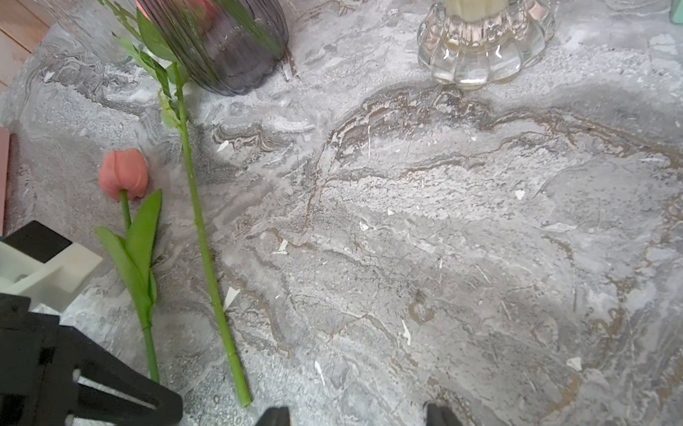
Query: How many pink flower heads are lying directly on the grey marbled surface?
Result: One
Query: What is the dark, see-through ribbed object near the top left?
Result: A tinted glass vase
Query: Give me the depth of the pink tulip at (122, 175). Report lengths in centimeters. Leave out the unit.
Result: 30.7
Query: Between the surface at (228, 4) and the surface at (87, 345), which is at greater depth?
Result: surface at (228, 4)
Query: How long would a straight line from the pink tulip at (122, 175) to the surface at (237, 167) be, in centimeters? Leave out the unit.
Result: 9.8
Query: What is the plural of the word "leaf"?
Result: Leaves
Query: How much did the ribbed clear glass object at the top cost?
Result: I can't tell its price from the photo.
